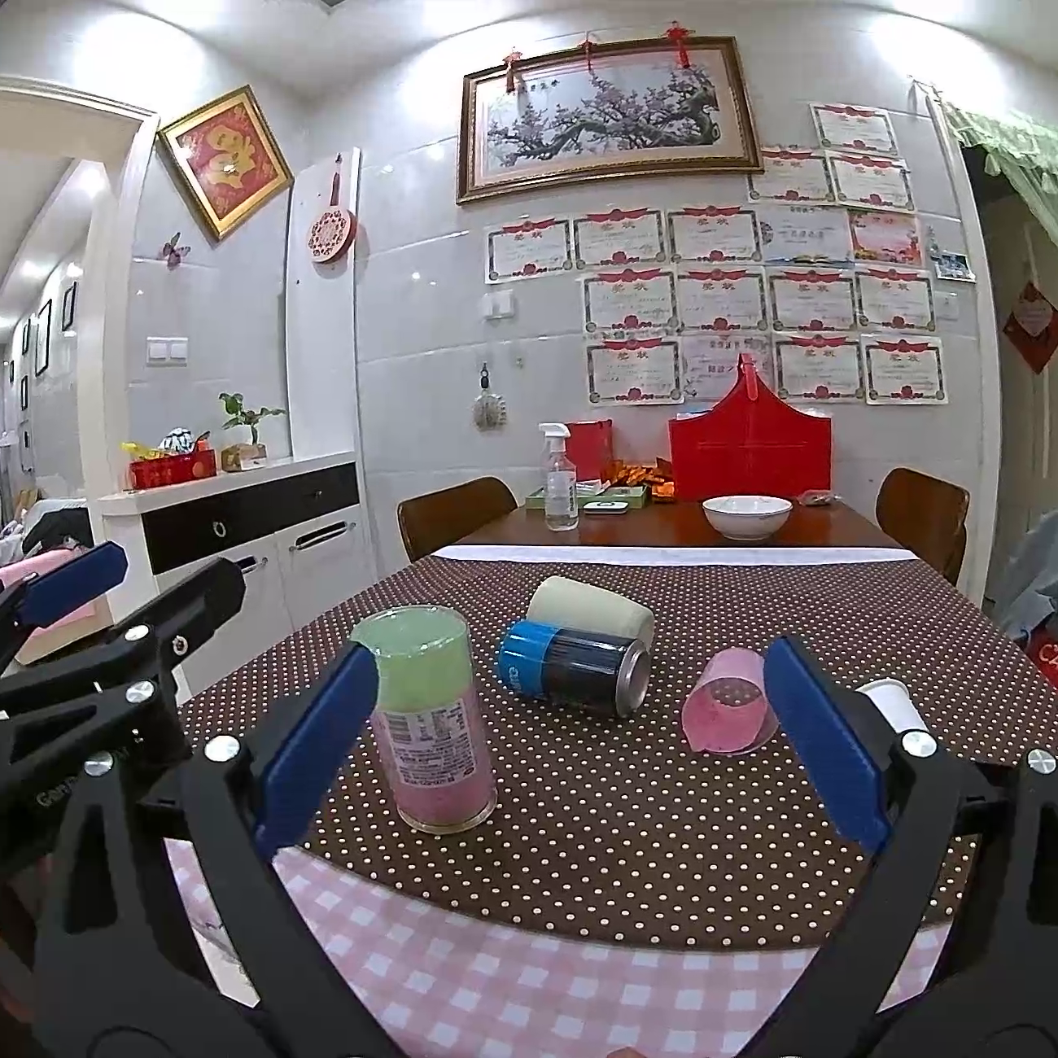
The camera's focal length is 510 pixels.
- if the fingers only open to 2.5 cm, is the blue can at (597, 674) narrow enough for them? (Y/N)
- N
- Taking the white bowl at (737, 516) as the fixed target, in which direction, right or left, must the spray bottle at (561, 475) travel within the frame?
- Right
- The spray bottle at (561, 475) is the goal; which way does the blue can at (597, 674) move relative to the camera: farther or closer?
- Farther
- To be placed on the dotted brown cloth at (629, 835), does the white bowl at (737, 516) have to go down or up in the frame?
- Down
